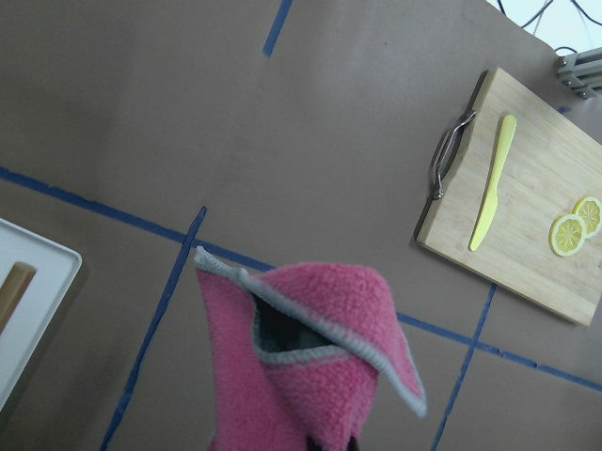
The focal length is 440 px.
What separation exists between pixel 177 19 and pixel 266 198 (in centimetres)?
19.4

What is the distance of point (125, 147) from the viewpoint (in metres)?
0.415

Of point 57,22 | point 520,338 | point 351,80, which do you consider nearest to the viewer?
point 57,22

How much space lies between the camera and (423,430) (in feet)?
1.879

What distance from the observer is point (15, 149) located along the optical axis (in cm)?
38.4

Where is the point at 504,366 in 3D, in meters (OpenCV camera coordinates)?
(0.284, 0.195, 0.611)

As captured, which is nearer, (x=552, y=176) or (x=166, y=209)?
(x=166, y=209)

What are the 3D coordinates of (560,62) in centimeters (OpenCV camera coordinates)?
(34.4, -22.0, 57.9)

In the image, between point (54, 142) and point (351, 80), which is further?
point (351, 80)

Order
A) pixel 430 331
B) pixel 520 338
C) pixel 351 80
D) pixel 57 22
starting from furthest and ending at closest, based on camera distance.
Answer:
pixel 520 338
pixel 430 331
pixel 351 80
pixel 57 22

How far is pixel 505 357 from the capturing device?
61.0 cm

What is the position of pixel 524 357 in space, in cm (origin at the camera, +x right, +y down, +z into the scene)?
(31.8, 18.5, 62.2)

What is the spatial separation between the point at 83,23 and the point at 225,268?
0.342 m

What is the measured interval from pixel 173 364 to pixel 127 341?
0.052 meters

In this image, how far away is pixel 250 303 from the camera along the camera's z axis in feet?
0.533

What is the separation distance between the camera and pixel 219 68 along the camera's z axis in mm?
437

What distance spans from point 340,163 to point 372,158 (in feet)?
0.139

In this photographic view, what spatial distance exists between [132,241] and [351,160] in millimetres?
250

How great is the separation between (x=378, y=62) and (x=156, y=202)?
289mm

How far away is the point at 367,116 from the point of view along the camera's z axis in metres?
0.498

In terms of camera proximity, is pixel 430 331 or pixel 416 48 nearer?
pixel 416 48

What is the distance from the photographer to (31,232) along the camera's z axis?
1.279 feet

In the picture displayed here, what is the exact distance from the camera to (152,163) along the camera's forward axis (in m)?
0.425
